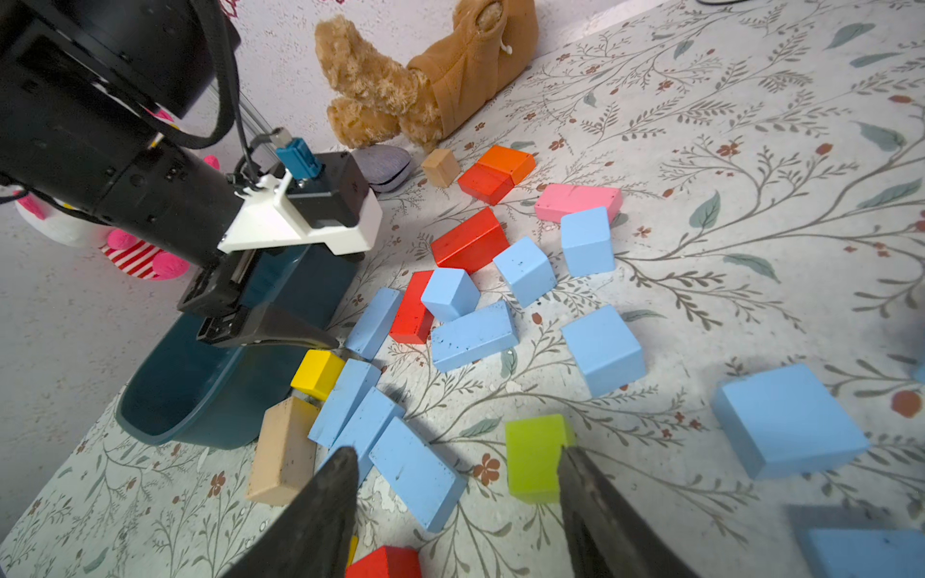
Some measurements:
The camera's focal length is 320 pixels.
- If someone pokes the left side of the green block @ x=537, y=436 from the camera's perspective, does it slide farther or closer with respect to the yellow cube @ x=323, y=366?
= farther
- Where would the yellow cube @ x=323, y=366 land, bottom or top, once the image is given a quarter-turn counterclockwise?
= bottom
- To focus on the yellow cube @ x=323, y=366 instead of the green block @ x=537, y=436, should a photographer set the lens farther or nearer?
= farther
